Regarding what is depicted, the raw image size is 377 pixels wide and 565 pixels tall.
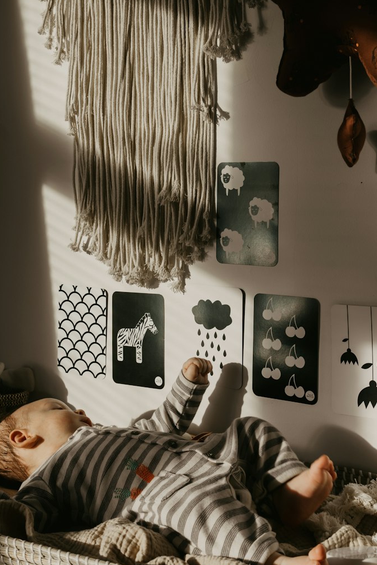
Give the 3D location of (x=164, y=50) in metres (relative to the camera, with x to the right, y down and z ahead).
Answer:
(-0.05, -0.47, 1.52)

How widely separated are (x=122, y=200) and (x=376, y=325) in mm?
617

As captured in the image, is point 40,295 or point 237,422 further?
point 40,295

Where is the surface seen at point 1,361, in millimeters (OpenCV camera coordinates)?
(-478, 202, 1898)

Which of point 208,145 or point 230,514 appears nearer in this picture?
point 230,514

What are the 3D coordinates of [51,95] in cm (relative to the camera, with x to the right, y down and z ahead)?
(-32, -44, 174)

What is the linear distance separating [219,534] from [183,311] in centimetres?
60

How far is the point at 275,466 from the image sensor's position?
1.23 metres

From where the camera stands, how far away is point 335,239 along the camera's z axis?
1362 mm

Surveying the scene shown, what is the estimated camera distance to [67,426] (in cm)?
148

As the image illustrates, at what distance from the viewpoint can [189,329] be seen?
1.55 m

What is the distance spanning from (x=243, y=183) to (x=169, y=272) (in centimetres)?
25

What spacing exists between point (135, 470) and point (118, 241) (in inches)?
21.6

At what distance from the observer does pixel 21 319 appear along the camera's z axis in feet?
6.06

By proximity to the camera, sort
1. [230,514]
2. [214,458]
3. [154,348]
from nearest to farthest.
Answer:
[230,514] < [214,458] < [154,348]

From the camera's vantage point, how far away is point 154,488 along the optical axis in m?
1.17

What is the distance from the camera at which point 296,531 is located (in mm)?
1202

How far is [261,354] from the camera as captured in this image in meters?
1.45

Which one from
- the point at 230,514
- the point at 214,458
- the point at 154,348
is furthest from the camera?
the point at 154,348

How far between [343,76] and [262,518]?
78cm

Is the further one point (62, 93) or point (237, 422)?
point (62, 93)

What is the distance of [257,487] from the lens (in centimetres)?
123

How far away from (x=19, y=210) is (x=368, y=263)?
906mm
